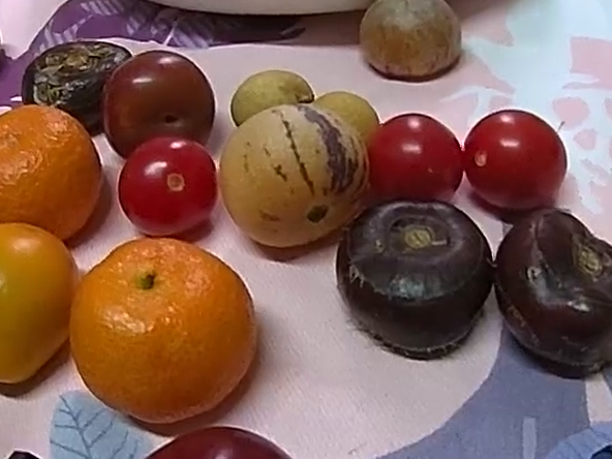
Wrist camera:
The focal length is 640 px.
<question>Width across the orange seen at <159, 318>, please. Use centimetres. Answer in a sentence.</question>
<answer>Width-wise, the orange seen at <159, 318> comes in at 4.3cm.</answer>
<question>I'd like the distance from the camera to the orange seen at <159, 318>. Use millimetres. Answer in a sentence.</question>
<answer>The range from the camera to the orange seen at <159, 318> is 132mm.</answer>
